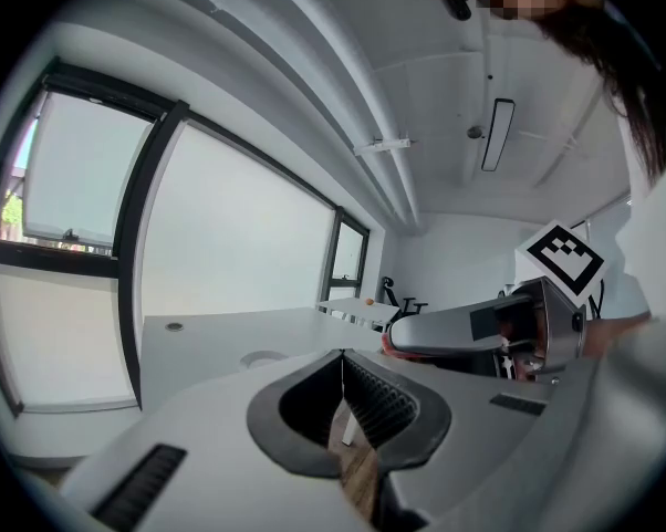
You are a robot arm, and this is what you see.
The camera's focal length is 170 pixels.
In the actual world, pixel (245, 274) is how far from pixel (418, 157)? Answer in m. Tell me briefly. -> Roughly 3.08 metres.
Is pixel (346, 198) less than 0.7 metres from the camera? True or false? -> false
Guess how far pixel (434, 296) is from the lens. Answer in m. Tell me briefly. -> Its depth is about 2.72 metres.
